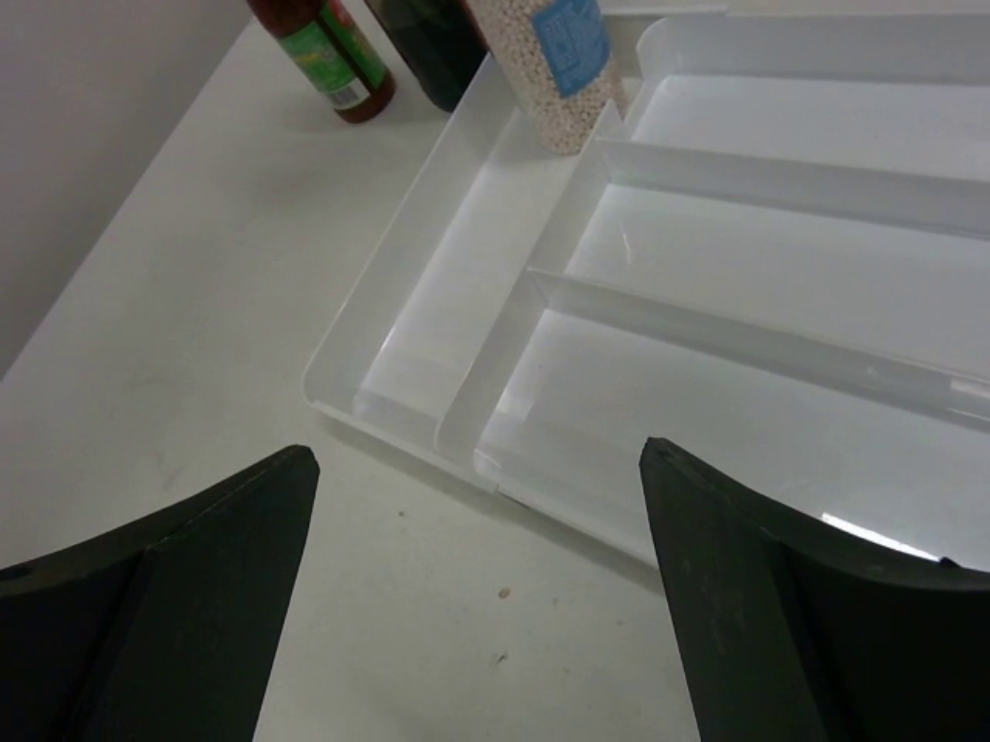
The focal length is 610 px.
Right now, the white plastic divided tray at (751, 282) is 19.2 cm from the gripper tips.
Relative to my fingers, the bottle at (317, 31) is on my left.
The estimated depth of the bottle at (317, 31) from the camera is 40.1 cm.
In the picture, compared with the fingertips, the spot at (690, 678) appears lower.
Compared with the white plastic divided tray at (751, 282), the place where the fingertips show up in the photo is lower.
